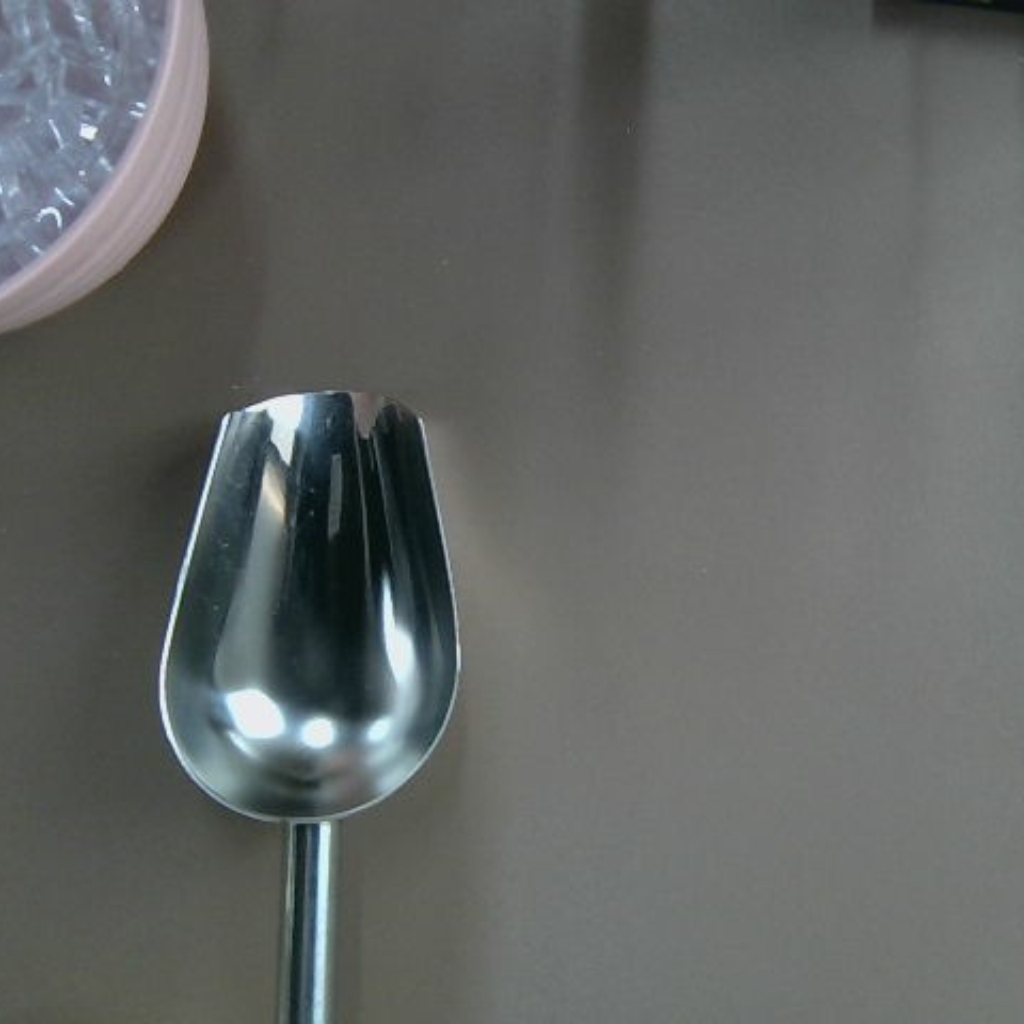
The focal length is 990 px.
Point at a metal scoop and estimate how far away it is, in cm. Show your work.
Pixel: (308, 677)
Endpoints: (160, 673), (440, 733)
Size in pixels = sqrt((440 - 160)^2 + (733 - 673)^2) = 286 px
Actual size ≈ 9.5 cm
Distance from the camera = focal length * actual size / size in pixels = 990 * 9.5 / 286 = 32.9 cm
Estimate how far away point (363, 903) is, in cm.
36.0
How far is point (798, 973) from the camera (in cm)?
36.3
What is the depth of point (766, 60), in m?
0.369
